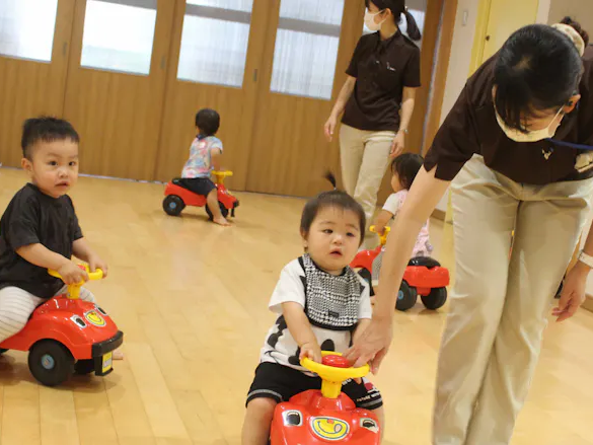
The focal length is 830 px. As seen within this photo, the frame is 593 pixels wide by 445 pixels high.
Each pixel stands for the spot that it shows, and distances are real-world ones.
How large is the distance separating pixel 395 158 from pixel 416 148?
456 centimetres

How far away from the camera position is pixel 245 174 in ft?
26.8

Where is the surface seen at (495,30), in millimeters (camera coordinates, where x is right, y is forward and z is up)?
(1750, 7260, 1688)

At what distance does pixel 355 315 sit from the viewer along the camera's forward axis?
203 centimetres

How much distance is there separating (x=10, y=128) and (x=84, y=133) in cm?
65

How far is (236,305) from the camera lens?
3.66 meters

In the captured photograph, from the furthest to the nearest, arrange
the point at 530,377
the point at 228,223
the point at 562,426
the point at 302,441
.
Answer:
the point at 228,223 → the point at 562,426 → the point at 530,377 → the point at 302,441

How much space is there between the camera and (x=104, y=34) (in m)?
7.75

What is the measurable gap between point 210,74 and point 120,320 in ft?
16.7

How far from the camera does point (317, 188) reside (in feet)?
27.0

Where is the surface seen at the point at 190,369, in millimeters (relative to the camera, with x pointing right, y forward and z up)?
(-350, 2751, -484)

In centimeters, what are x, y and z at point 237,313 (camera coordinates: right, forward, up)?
(-25, 352, -39)

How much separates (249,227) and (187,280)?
2014mm

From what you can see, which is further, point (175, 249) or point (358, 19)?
point (358, 19)

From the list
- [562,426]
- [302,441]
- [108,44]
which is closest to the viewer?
[302,441]

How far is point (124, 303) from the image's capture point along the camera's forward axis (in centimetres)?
346

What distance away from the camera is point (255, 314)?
3.55 meters

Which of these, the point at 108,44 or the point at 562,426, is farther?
the point at 108,44

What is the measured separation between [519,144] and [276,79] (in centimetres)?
643

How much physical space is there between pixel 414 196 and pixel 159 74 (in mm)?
6395

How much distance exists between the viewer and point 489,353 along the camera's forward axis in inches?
80.6

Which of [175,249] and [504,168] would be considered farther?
[175,249]

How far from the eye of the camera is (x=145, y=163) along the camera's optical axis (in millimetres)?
7977
